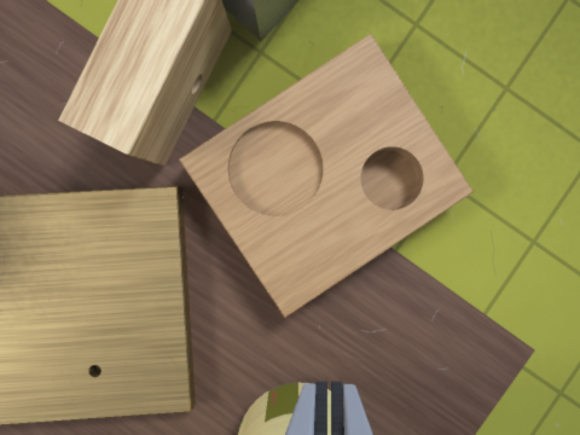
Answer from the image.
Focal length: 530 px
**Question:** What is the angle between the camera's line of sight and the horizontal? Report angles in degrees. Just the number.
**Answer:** 89

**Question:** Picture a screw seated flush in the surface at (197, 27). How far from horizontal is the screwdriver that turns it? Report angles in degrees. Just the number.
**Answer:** 1

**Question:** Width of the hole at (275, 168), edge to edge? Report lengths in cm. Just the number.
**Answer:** 4

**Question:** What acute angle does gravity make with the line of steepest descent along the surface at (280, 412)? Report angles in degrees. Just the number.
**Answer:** 0

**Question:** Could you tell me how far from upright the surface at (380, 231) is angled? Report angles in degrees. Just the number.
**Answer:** 90

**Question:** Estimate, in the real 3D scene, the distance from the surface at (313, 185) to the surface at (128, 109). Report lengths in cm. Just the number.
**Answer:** 8

